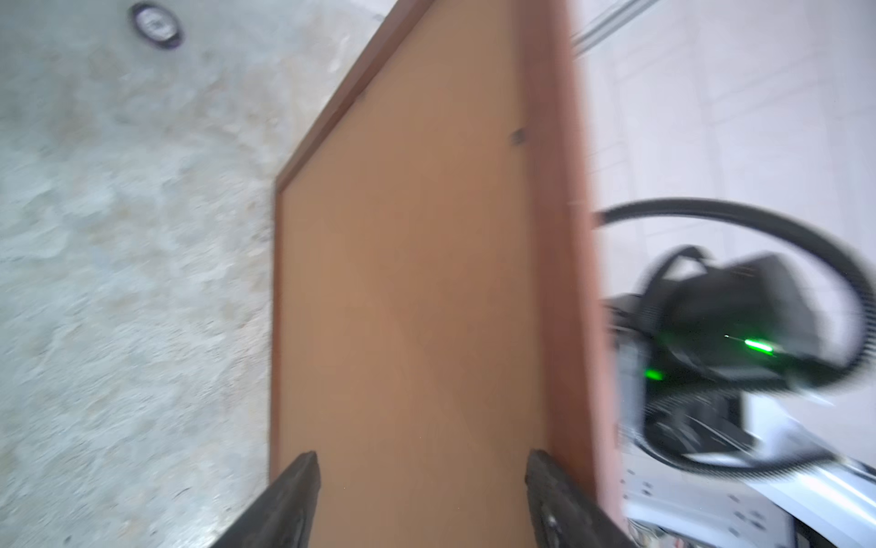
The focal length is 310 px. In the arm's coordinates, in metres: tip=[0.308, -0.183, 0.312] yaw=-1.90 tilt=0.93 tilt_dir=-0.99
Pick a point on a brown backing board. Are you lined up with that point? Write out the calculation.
Brown backing board: pixel (416, 284)
Going straight down, the gripper lands at: (240, 392)
Error right in the image ≈ 0.029 m
Error up in the image ≈ 0.064 m
Image right, in the arm's axes = (cos(yaw), sin(yaw)) = (cos(-1.90), sin(-1.90)) = (-0.323, -0.946)
Image up, in the arm's axes = (-sin(yaw), cos(yaw)) = (0.946, -0.323)
Move = error right * image right + error up * image up = 0.029 * (-0.323, -0.946) + 0.064 * (0.946, -0.323) = (0.051, -0.048) m
Target = tip + move = (0.308, -0.183) + (0.051, -0.048) = (0.359, -0.231) m
Length of the move = sqrt(0.051^2 + (-0.048)^2) = 0.070 m
Lined up (within 0.02 m)? 0.070 >= 0.02, so no
